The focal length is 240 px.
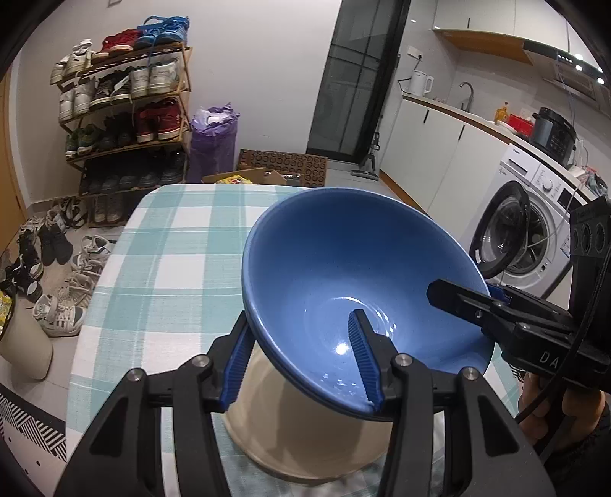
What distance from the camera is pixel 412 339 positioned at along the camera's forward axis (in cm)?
16.5

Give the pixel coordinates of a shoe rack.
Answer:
[126,103]

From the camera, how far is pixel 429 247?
0.603 ft

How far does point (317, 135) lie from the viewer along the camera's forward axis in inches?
72.70

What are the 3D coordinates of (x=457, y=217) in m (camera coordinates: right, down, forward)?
(0.997, -0.234, 1.272)

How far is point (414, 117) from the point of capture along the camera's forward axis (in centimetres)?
154.7

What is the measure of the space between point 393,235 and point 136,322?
32.5 centimetres

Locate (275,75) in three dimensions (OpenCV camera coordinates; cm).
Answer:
(-14.1, -88.1, 91.1)

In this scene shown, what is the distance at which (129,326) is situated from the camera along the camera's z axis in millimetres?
236

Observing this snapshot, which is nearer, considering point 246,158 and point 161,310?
point 161,310

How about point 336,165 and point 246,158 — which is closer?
point 246,158

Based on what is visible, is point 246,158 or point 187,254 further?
point 246,158

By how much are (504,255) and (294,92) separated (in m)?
1.211

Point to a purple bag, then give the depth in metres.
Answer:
[214,145], 0.809 metres

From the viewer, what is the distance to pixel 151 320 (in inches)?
10.00

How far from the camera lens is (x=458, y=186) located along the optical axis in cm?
124.2

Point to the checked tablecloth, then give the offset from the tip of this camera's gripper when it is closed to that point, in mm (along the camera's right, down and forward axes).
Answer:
(172, 249), offset (-226, -43, 227)

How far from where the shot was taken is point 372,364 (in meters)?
0.081

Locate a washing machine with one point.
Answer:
(530,229)

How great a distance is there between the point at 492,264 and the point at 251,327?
1.007 m

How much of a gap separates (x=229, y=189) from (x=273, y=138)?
774 mm

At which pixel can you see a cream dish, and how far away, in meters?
(305, 432), 0.184 meters

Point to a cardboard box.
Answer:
(248, 177)
